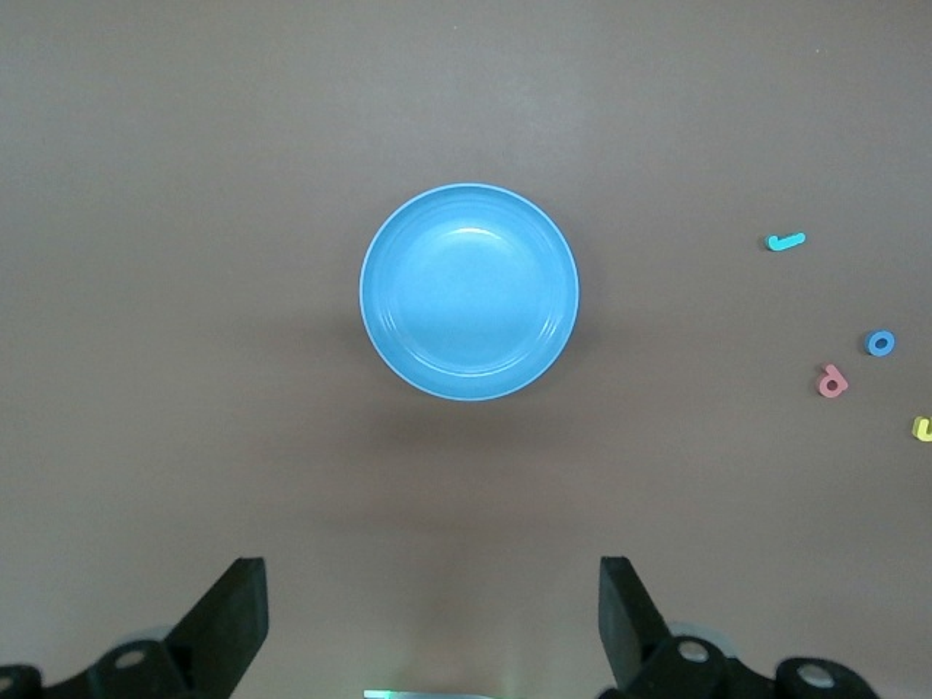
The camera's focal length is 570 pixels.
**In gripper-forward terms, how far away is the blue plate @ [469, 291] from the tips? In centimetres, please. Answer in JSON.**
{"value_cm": 37.3}

